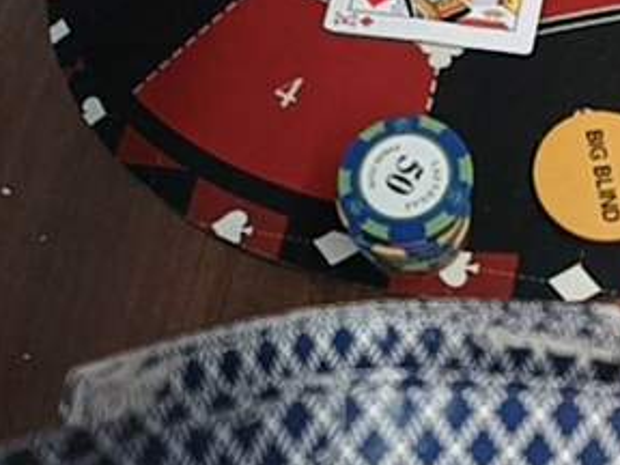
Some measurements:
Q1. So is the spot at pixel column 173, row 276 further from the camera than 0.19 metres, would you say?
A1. Yep.

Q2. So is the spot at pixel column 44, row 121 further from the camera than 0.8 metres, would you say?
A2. Nope.

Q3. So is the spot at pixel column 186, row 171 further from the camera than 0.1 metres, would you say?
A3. Yep.

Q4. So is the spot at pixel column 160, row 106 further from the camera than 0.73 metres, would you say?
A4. Nope.

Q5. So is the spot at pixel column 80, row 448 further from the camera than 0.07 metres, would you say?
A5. Nope.

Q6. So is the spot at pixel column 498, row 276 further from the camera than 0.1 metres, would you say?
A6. Yep.

